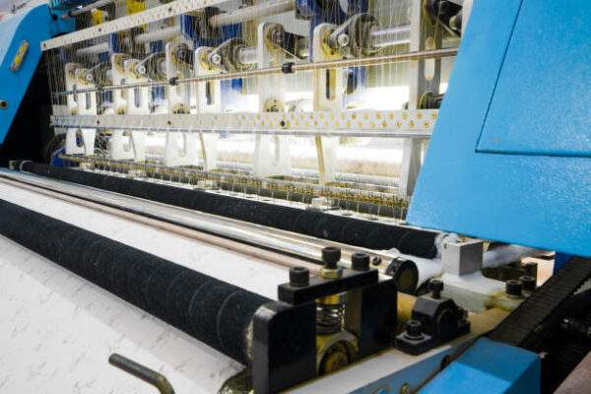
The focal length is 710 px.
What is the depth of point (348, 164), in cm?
426.5
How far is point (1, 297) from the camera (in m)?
2.749
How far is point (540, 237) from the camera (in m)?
1.890
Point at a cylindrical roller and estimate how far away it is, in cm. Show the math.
Location: (260, 212)
Edge pixels: (21, 164), (434, 247)
Span in the image = √((434 - 21)² + (247 - 164)²) = 421 px
True span ≈ 181.3 cm
Depth = focal length · true span / span in the image = 710 · 181.3 / 421 = 305.8 cm
